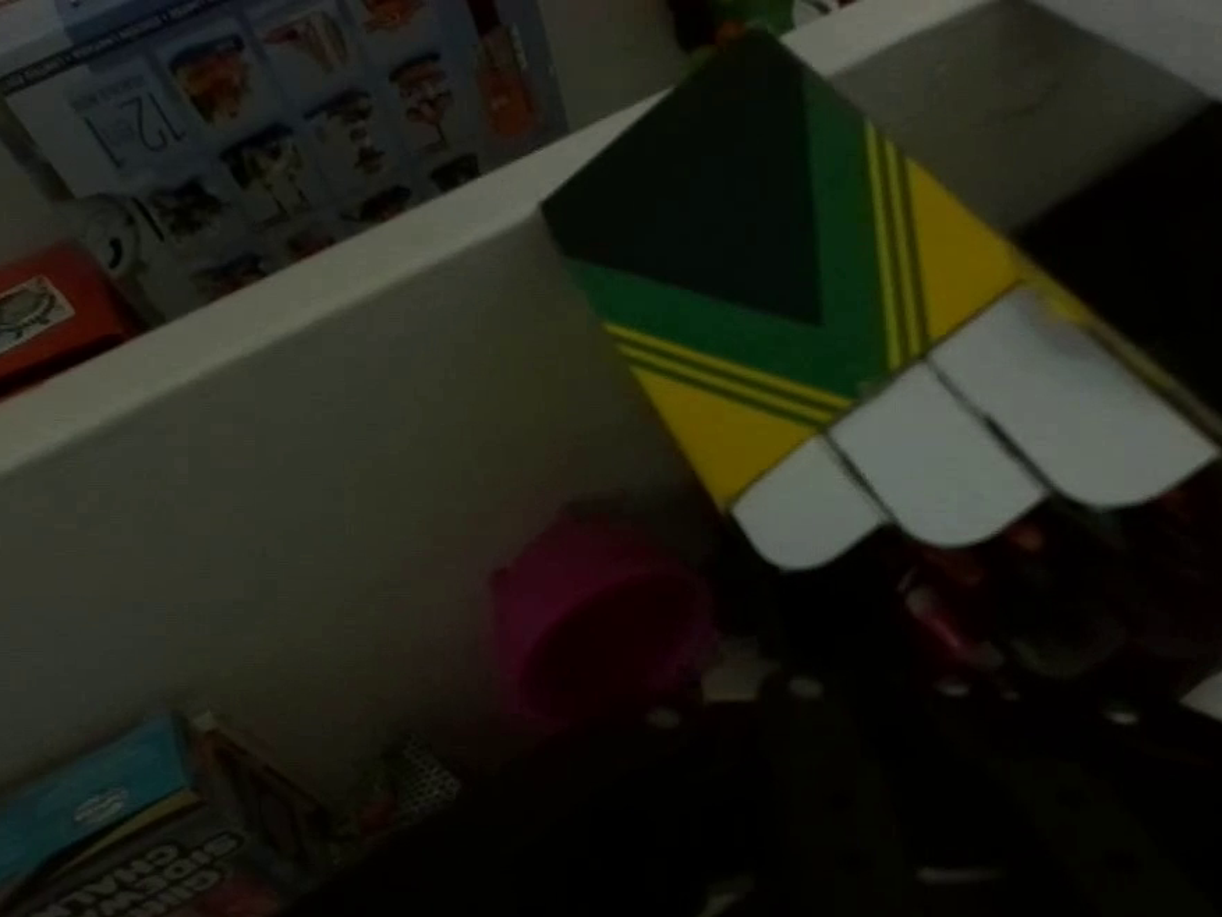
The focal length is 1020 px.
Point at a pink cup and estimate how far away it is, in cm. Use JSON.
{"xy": [577, 615], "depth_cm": 25.9}
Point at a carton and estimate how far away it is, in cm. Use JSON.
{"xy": [800, 265], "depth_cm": 17.4}
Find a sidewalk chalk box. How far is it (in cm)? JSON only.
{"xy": [20, 878], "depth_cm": 21.6}
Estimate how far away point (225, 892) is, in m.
0.25
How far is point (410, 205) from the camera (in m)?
0.43
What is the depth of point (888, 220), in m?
0.17
